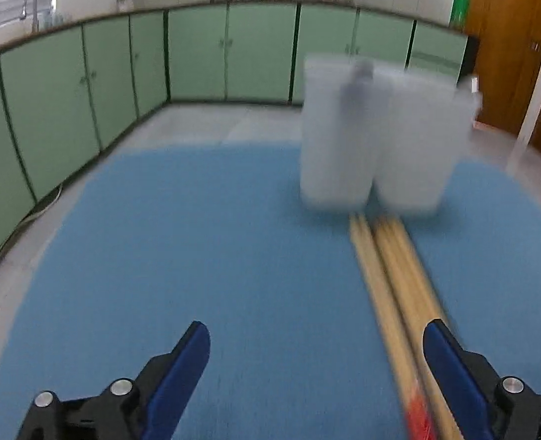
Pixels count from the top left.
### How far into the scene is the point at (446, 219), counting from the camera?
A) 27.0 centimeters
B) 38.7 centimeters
A

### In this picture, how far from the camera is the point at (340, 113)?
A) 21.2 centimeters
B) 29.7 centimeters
A

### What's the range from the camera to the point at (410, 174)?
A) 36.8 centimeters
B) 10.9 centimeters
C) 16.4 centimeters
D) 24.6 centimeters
D

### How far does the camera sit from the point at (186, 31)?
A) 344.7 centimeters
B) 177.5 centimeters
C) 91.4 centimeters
B

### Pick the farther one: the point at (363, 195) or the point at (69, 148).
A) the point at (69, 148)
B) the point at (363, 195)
A

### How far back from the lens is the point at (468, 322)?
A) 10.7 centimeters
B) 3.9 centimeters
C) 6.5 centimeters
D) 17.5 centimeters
D

